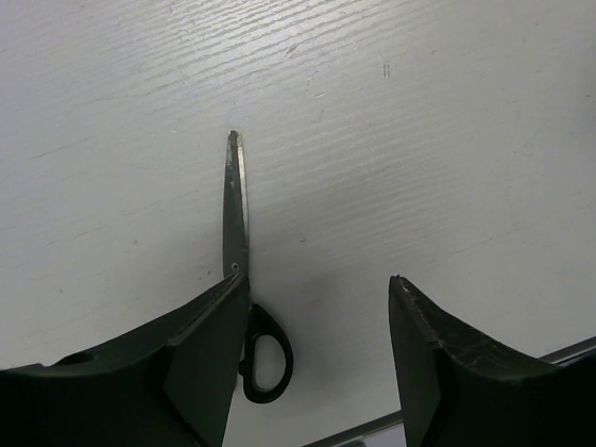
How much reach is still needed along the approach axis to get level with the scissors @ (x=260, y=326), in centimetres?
3.0 centimetres
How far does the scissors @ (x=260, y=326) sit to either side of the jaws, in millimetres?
36 millimetres left
